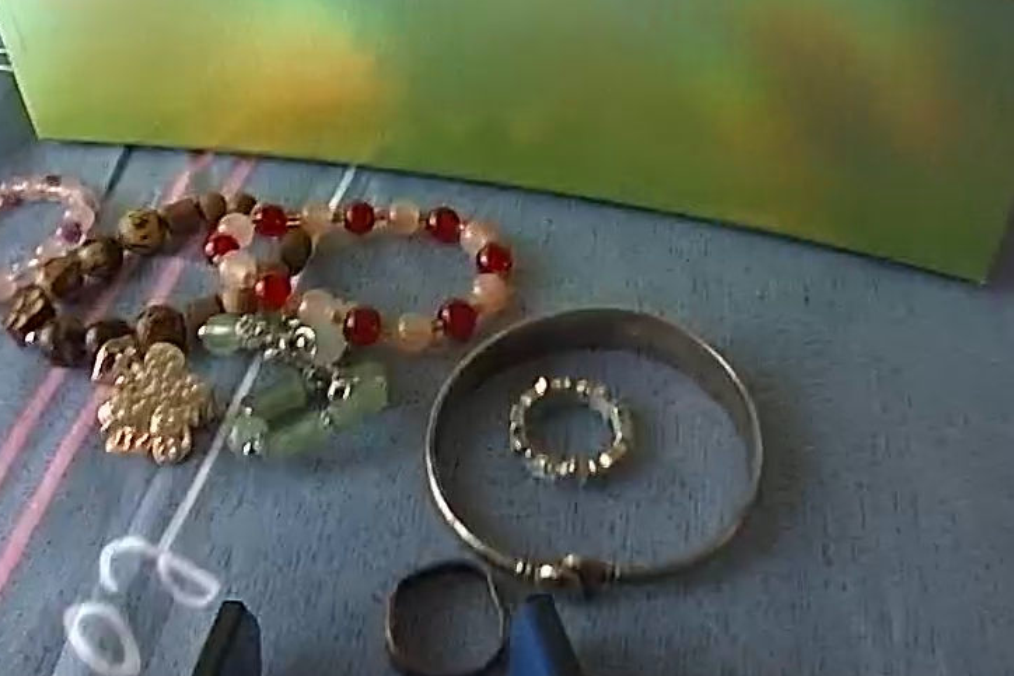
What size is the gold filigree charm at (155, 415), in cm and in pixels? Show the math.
Physical size ~ 2.3 cm
Opposite edges: (155, 343), (155, 459)
Size in pixels = 459 - 343 = 116 px
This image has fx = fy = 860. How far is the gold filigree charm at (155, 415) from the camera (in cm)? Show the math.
Distance from the camera = focal length * physical size / size in pixels = 860 * 2.3 / 116 = 17.1 cm
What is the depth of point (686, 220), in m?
0.192
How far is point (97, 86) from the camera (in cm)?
22.5
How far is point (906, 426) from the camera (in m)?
0.147
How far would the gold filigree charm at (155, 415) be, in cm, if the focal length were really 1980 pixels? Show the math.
Distance from the camera = focal length * physical size / size in pixels = 1980 * 2.3 / 116 = 39.3 cm
